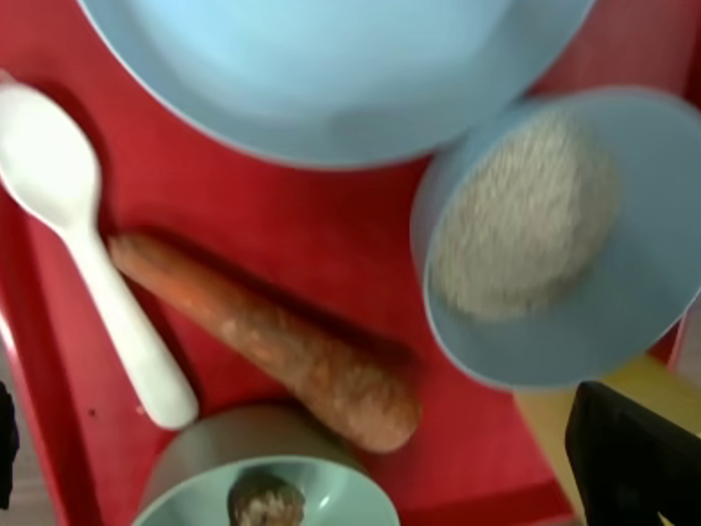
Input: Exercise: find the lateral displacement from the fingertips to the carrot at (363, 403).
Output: 3 centimetres right.
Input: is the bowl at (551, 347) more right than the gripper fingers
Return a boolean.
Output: True
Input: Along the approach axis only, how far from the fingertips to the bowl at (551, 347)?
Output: 12 centimetres.
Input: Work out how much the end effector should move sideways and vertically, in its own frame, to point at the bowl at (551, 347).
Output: 11 centimetres right and 9 centimetres down.
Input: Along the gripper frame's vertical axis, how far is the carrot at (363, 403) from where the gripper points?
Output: 10 centimetres down.
